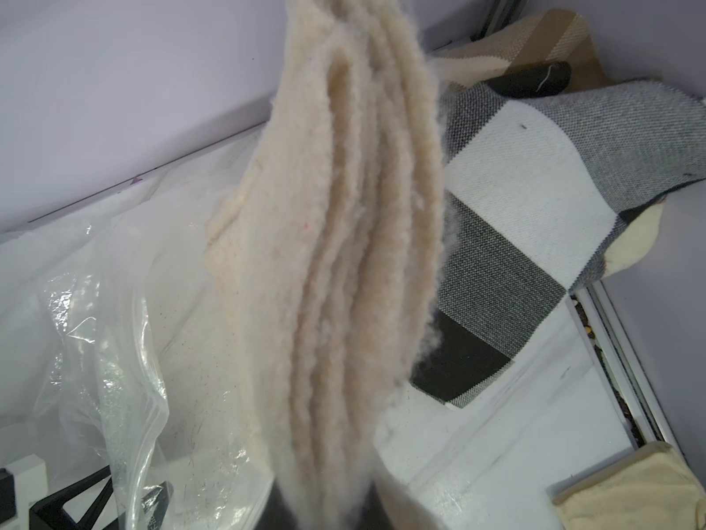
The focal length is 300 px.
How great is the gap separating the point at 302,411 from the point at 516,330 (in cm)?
27.4

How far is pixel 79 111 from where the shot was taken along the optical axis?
11.34 inches

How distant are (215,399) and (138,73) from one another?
0.352 m

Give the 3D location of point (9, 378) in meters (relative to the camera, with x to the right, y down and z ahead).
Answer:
(-0.463, 0.143, 0.350)

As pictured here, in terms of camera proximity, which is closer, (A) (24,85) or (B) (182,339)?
(A) (24,85)

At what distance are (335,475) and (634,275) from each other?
0.429m

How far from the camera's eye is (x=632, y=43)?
287mm

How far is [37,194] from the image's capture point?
359mm

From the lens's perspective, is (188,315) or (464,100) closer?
(464,100)

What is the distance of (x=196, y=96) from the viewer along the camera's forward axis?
340 mm

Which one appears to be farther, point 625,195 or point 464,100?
point 625,195

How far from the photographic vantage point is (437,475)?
0.346m

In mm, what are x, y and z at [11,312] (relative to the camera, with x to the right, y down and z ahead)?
(-477, 62, 362)

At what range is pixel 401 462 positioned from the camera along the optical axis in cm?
34.8

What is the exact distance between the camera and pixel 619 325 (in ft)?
1.291

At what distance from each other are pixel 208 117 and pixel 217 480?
0.425m

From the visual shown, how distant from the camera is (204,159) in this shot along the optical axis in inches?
14.97
